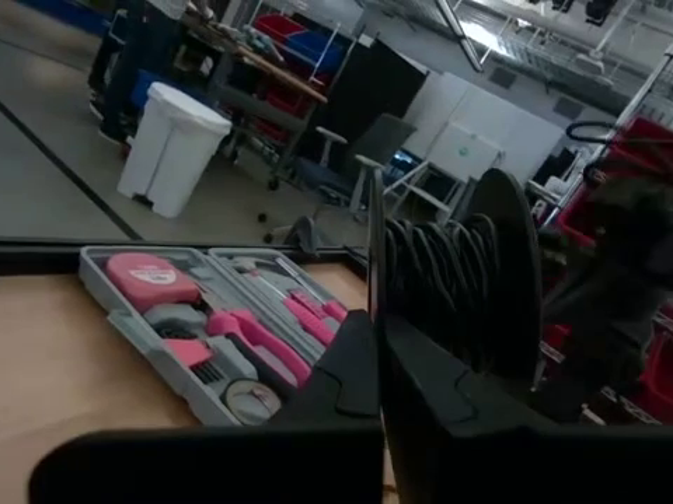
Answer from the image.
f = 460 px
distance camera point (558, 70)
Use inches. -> 178.7
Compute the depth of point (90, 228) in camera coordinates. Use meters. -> 2.046
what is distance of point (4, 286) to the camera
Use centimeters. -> 29.5
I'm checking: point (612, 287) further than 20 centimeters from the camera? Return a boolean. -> true
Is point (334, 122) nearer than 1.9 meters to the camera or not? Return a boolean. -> false
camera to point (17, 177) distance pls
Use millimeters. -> 2114
